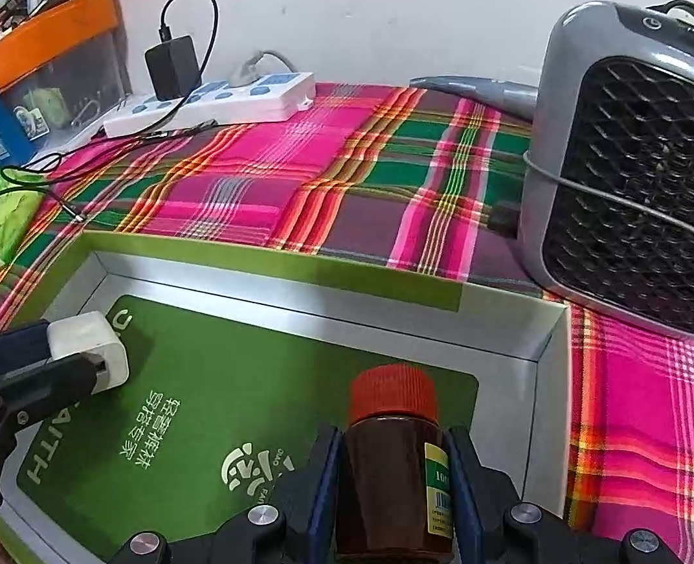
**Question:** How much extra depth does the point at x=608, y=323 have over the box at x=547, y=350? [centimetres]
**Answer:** 2.1

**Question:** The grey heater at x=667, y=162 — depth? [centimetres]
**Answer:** 9.6

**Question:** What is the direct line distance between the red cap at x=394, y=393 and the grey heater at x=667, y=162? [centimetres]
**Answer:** 11.7

